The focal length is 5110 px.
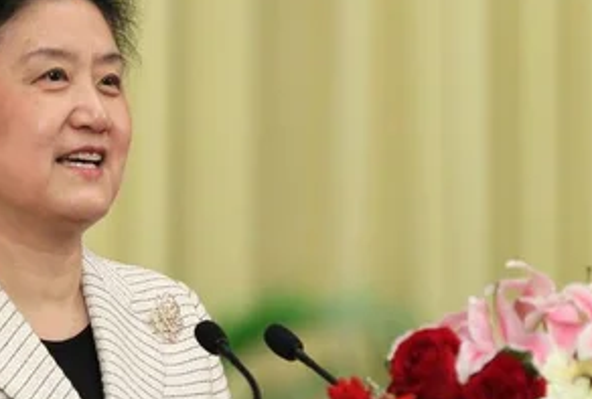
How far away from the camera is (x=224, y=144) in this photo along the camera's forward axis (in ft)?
36.0

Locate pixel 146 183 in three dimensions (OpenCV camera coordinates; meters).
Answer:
(-0.32, -0.03, 10.81)

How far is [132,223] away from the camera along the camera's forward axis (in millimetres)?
10761

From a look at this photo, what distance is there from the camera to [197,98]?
1095cm

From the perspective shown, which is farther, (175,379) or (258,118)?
(258,118)

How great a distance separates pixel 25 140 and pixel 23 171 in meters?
0.04

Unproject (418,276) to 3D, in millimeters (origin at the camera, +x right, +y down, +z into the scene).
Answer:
(270, 169, 11248)

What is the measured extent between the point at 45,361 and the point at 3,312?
0.11 meters

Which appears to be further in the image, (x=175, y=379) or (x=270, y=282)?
(x=270, y=282)

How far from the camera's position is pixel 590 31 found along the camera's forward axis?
38.1 feet

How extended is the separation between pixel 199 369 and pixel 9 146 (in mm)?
460

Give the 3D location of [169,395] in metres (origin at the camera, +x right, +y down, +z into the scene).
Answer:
(-0.16, 0.25, 6.46)

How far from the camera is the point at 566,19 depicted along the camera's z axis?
11614 millimetres

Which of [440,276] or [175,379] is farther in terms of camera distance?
[440,276]

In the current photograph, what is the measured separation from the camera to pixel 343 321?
10995 millimetres

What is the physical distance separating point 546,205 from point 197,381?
496cm

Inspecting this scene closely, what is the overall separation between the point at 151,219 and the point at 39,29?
4.35 meters

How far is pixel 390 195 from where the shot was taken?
11.3 metres

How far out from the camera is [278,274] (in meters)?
11.0

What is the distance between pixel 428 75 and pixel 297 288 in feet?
2.11

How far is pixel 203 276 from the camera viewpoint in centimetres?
1087
